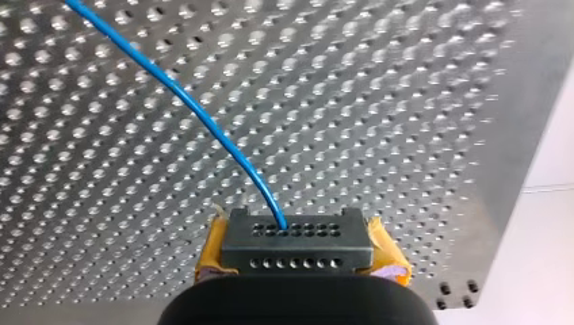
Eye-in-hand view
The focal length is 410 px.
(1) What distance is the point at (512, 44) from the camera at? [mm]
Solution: ~267 mm
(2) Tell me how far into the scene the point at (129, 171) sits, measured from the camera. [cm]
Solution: ~33.1 cm
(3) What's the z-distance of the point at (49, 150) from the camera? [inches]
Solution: ~12.4 in
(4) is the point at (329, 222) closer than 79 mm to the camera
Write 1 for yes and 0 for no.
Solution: 0
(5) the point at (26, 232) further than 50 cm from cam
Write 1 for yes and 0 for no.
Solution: 0
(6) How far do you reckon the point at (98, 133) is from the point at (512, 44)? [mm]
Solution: ~296 mm
